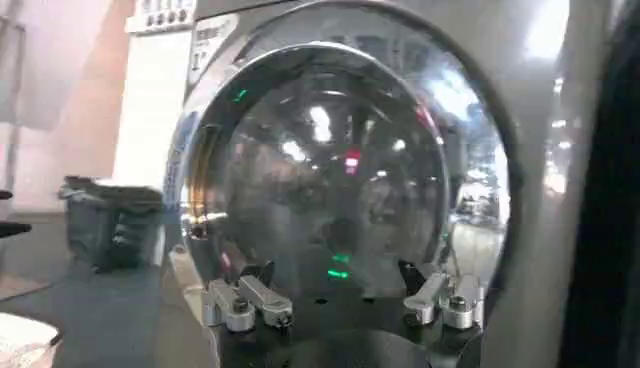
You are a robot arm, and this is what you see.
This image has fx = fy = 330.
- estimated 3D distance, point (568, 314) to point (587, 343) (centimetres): 3.3
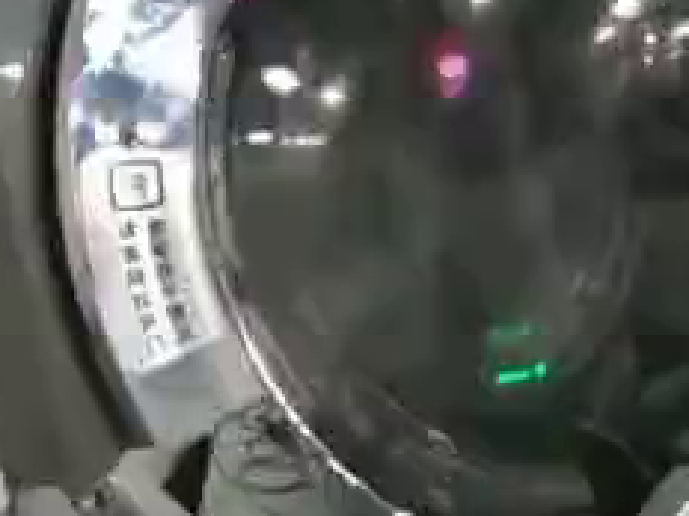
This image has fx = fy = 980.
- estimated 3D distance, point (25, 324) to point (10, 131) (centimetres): 9.8
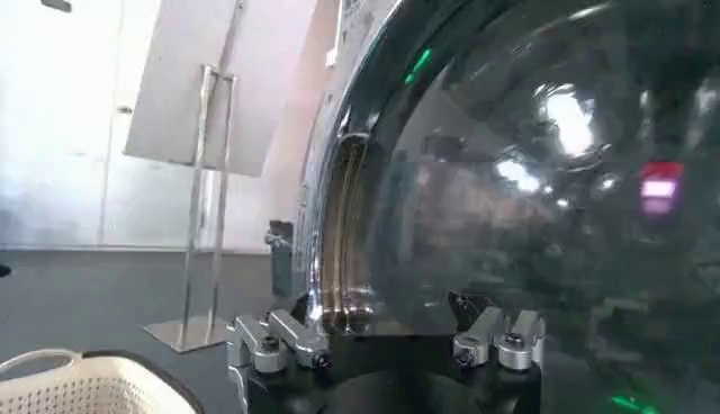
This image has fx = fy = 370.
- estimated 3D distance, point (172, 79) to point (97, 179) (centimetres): 211.4
